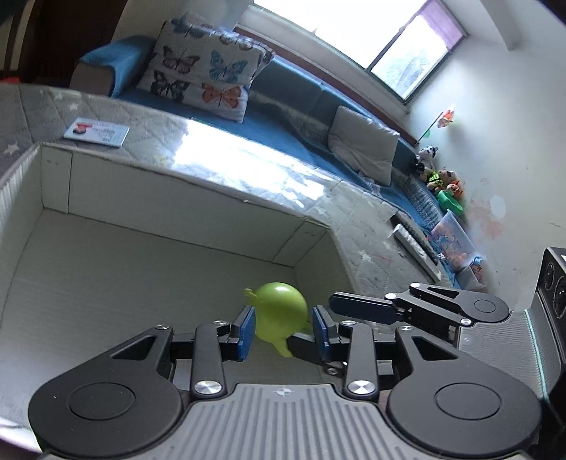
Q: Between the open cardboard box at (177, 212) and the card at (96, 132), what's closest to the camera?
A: The open cardboard box.
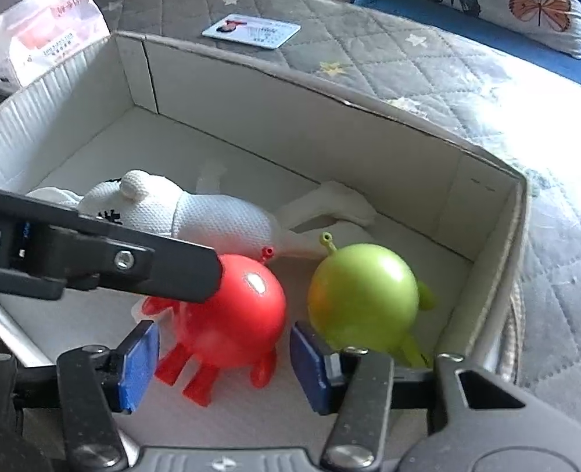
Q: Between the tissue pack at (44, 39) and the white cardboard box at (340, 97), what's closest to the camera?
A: The white cardboard box.
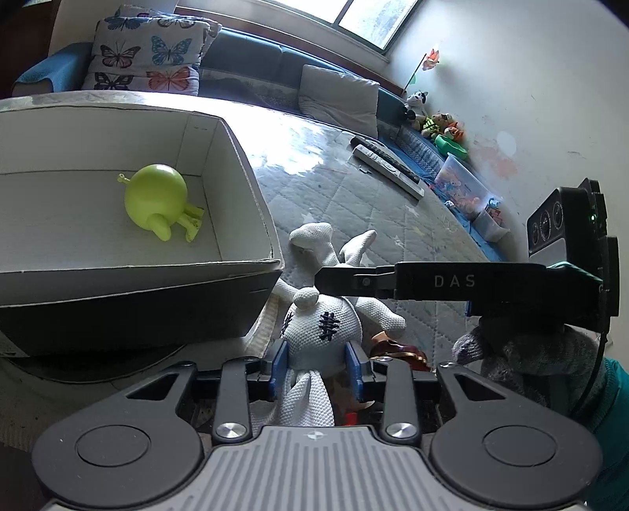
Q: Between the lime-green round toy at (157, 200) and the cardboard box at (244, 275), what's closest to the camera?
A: The cardboard box.
